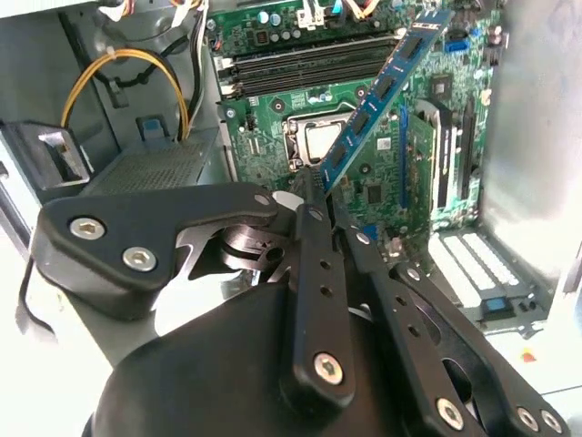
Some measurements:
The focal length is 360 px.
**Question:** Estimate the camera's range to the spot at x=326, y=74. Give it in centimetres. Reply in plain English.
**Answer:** Estimated at 30.8 cm.

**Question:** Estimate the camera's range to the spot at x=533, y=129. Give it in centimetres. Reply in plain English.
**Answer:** Estimated at 28.5 cm.

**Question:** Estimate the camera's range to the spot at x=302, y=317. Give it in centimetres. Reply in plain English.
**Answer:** Estimated at 7.5 cm.

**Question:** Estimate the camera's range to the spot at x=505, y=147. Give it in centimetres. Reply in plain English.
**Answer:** Estimated at 32.7 cm.

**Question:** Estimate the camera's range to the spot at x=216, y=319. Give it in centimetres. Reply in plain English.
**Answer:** Estimated at 7.5 cm.

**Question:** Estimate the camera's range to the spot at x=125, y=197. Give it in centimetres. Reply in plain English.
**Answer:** Estimated at 8.8 cm.

